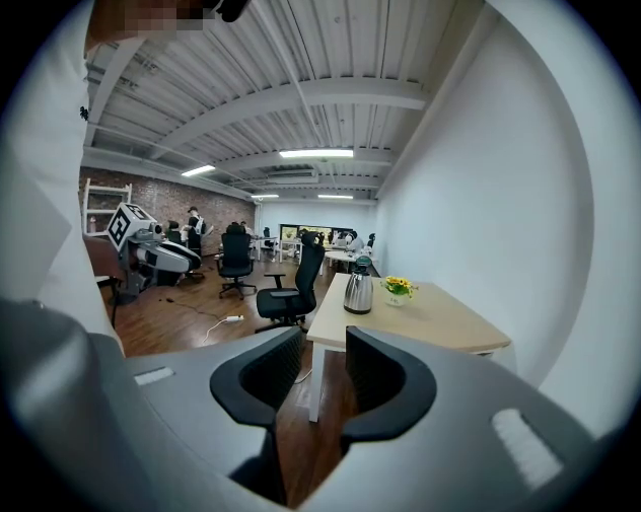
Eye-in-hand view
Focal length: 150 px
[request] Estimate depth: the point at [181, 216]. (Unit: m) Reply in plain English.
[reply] Approximately 3.66 m.
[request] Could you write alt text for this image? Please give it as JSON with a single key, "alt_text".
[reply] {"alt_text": "Wide-angle gripper camera view of an open workspace with black office chairs, a light-coloured table holding a metal jug and yellow flowers, and a brick wall on the left."}
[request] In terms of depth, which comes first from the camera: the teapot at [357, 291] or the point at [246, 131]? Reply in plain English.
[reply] The teapot at [357, 291] is nearer.
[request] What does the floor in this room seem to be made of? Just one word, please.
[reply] Wood
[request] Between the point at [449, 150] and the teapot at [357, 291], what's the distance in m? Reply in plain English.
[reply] Estimated: 1.57 m.
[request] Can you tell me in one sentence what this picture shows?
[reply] A fisheye view from a gripper looks across a large open room with desks, black office chairs and people in the background, with a metal jug and a small pot of yellow flowers on a nearby table.
